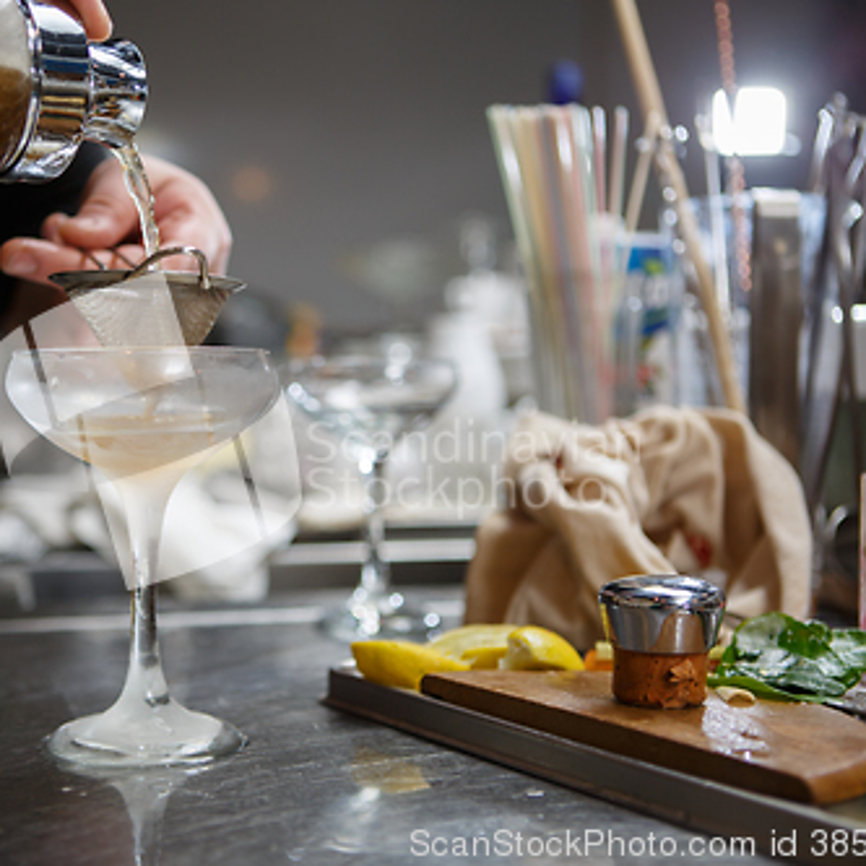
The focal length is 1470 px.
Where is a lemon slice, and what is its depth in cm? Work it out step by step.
Pixel: (399, 661)
Edges: (352, 656), (466, 667)
Apparent span = sqrt((466 - 352)^2 + (667 - 656)^2) = 115 px
Actual span ≈ 4.6 cm
Depth = focal length * actual span / apparent span = 1470 * 4.6 / 115 = 58.8 cm
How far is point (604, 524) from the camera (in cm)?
65.4
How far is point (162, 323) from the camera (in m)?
0.54
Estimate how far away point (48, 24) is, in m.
0.48
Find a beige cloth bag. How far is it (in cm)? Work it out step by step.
Pixel: (641, 518)
Edges: (477, 537), (802, 500)
Apparent span = sqrt((802 - 477)^2 + (537 - 500)^2) = 327 px
Actual span ≈ 15.6 cm
Depth = focal length * actual span / apparent span = 1470 * 15.6 / 327 = 70.1 cm
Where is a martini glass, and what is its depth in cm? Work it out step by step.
Pixel: (146, 472)
Edges: (141, 352), (146, 763)
Apparent span = sqrt((146 - 141)^2 + (763 - 352)^2) = 411 px
Actual span ≈ 14.7 cm
Depth = focal length * actual span / apparent span = 1470 * 14.7 / 411 = 52.6 cm
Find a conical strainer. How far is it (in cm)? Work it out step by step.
Pixel: (149, 302)
Edges: (55, 284), (243, 287)
Apparent span = sqrt((243 - 55)^2 + (287 - 284)^2) = 188 px
Actual span ≈ 6.9 cm
Depth = focal length * actual span / apparent span = 1470 * 6.9 / 188 = 54.0 cm
